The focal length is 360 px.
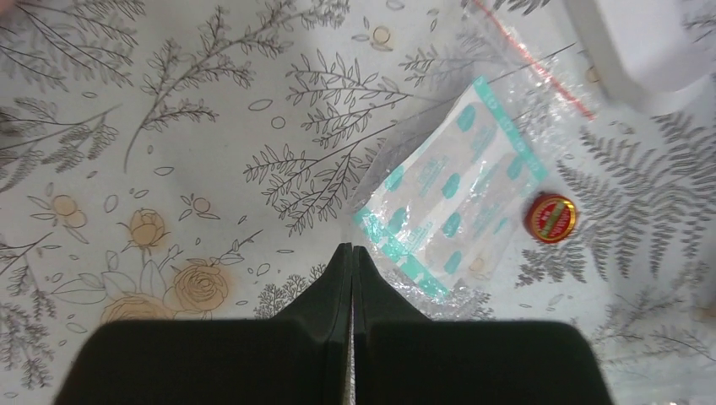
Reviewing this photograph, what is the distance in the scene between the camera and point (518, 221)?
0.628 feet

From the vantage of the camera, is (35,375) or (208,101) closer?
(208,101)

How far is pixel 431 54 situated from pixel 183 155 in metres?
0.126

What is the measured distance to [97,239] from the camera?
0.578 feet

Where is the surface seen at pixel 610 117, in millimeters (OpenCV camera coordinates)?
(128, -45, 183)

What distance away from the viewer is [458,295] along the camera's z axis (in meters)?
0.199

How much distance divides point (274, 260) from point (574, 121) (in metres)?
0.167

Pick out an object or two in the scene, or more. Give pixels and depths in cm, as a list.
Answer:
- sachet (452, 198): 18.0 cm

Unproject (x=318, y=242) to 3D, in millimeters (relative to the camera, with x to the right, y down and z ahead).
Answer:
(-21, 18, 185)

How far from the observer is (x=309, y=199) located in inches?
7.09

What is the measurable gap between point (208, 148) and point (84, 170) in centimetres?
5.9

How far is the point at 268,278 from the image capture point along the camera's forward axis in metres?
0.188

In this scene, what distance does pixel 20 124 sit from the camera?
0.530ft

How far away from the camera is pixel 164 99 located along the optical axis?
0.539 feet

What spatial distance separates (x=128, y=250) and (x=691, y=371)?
0.333 m

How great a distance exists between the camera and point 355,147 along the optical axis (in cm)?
17.6

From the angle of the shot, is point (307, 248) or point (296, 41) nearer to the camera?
point (296, 41)
